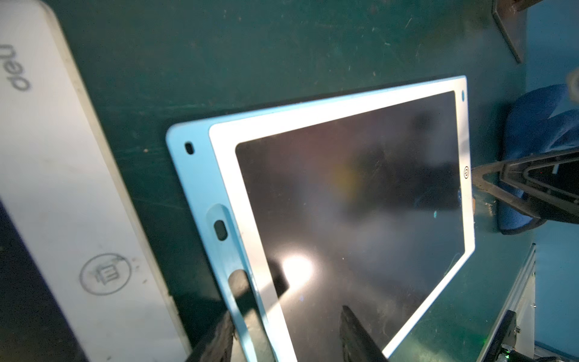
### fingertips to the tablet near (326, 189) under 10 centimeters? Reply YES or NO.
YES

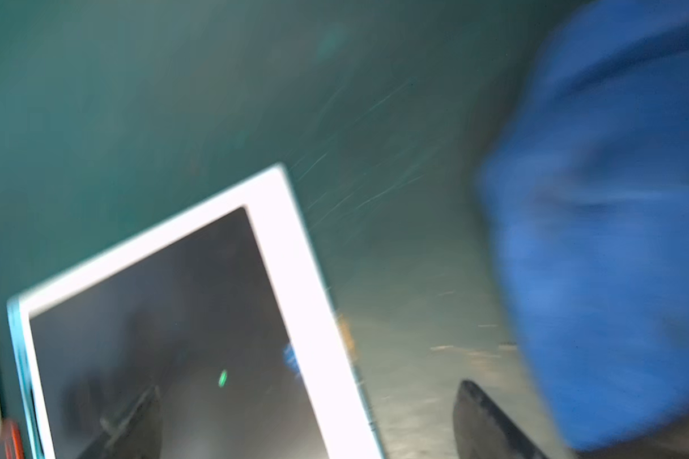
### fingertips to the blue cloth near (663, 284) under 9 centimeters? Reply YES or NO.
NO

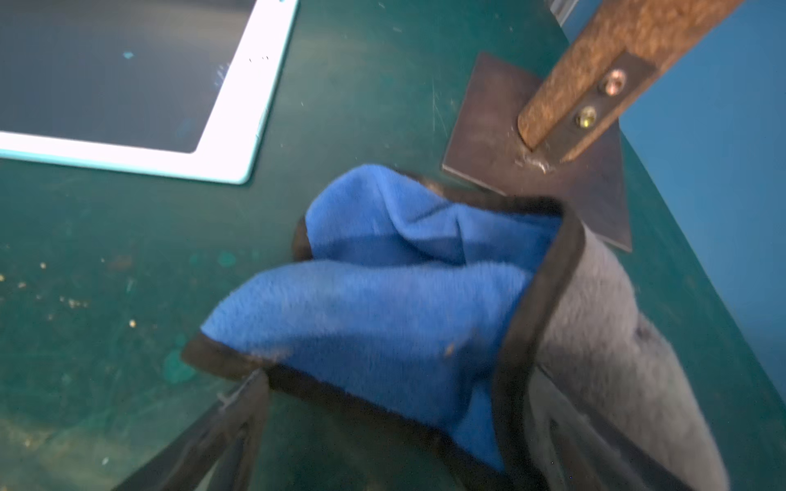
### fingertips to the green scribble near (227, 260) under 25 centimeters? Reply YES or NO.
YES

